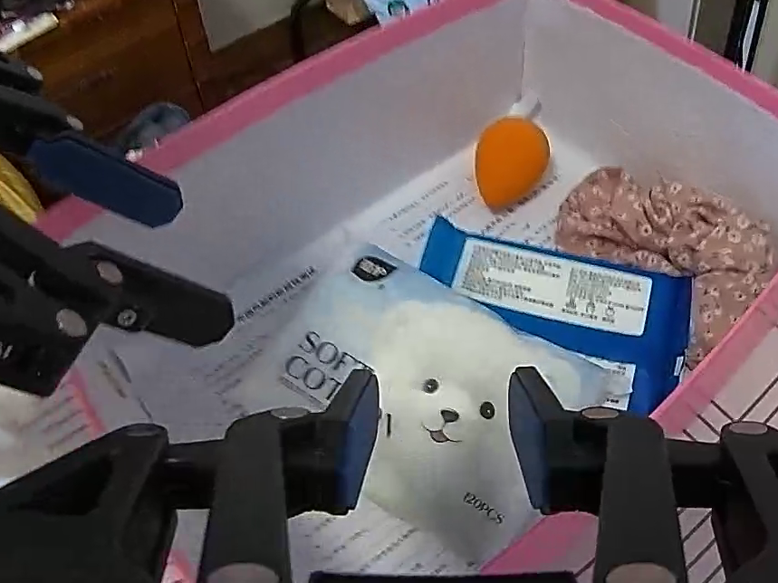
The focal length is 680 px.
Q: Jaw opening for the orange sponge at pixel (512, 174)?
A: 4.7 centimeters wide.
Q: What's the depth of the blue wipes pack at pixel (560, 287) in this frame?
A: 30.8 centimeters from the camera.
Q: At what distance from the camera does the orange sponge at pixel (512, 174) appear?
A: About 35.4 centimeters from the camera.
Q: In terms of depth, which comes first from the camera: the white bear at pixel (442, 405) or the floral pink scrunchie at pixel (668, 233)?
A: The white bear, I think.
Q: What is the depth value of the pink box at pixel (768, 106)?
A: That's 26.8 centimeters.
